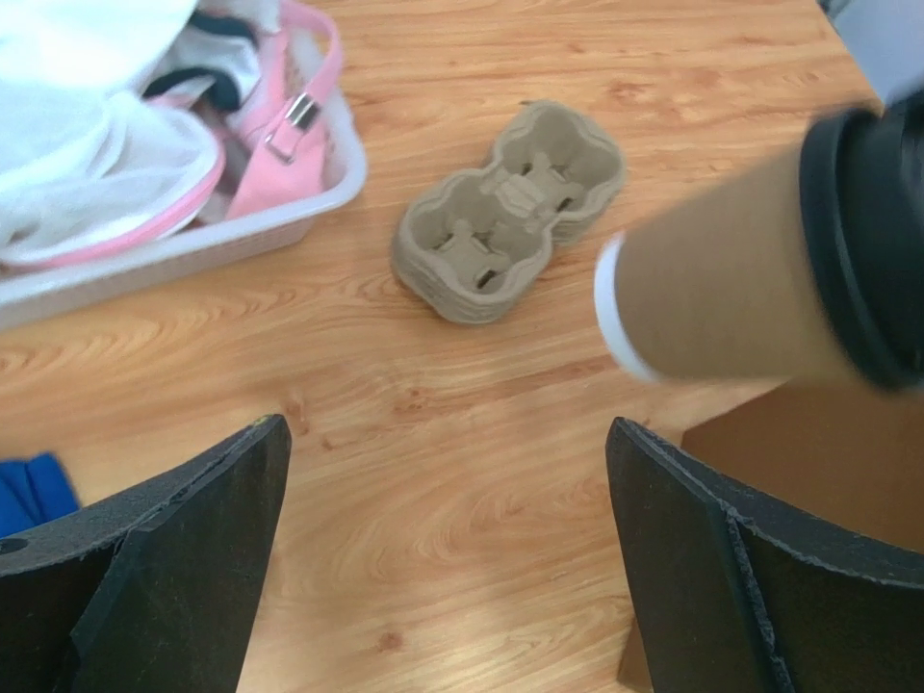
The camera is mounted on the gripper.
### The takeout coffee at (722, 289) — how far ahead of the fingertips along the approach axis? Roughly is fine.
Estimated 6 centimeters.

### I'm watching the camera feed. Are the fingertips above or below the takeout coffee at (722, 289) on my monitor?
The fingertips appear below the takeout coffee at (722, 289) in the picture.

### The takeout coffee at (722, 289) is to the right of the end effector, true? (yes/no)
Yes

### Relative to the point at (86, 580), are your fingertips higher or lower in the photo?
The fingertips are higher in the photo.

